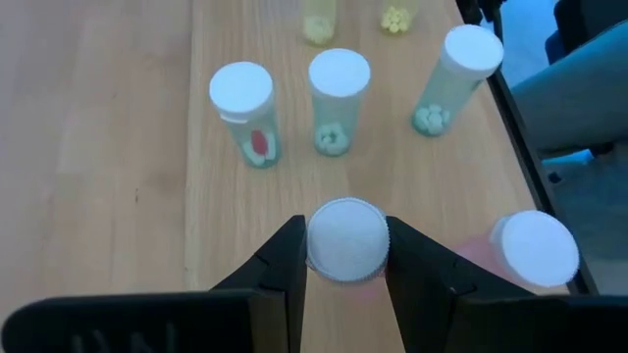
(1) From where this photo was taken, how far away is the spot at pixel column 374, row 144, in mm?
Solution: 194 mm, roughly.
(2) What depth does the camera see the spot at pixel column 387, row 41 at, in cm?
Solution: Estimated at 22.4 cm.
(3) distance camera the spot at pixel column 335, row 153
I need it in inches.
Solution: Maybe 7.4 in.
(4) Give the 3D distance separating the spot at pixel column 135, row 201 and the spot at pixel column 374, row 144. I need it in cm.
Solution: Best guess: 17.2 cm.
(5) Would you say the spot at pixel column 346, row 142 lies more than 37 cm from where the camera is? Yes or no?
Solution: No.
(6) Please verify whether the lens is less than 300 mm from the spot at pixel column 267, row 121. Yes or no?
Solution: Yes.
